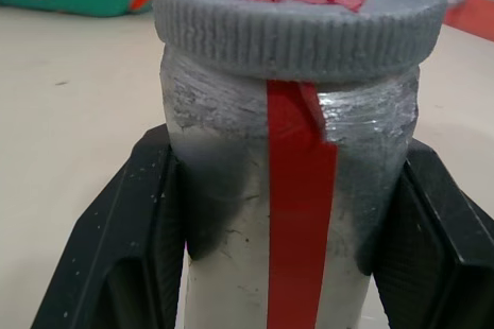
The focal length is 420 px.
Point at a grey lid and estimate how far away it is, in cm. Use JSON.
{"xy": [288, 40], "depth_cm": 5.6}
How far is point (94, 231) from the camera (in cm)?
6.2
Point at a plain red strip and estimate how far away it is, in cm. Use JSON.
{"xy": [302, 158], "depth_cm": 6.1}
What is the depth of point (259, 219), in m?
0.067
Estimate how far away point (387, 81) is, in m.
0.062
